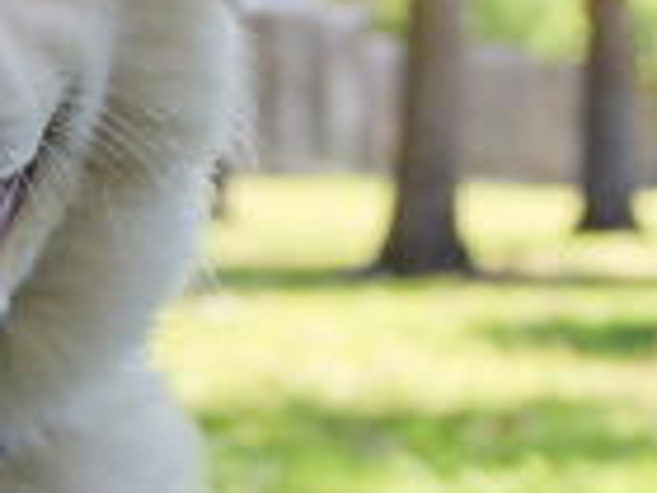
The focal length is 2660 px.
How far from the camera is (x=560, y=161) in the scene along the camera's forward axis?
3647 cm

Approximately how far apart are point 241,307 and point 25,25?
1041cm

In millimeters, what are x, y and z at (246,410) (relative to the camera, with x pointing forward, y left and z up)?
(8372, 260, -517)

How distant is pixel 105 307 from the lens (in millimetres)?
2464

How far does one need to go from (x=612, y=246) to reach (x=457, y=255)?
419cm

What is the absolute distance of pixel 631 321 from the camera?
12.2 meters

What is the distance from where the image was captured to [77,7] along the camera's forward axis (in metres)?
2.35

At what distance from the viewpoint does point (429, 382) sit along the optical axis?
937 centimetres

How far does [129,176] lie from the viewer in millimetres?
2453

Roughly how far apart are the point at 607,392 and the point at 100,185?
6.78m

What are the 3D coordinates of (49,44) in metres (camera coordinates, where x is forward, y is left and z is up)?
(2.30, 0.24, 0.18)

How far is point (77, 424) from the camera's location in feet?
8.24

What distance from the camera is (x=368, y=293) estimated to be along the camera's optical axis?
14.0 meters

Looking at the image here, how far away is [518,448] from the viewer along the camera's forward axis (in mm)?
7504

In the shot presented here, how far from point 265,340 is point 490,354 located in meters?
1.00

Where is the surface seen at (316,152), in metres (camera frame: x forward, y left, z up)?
(35.90, 0.16, 1.27)
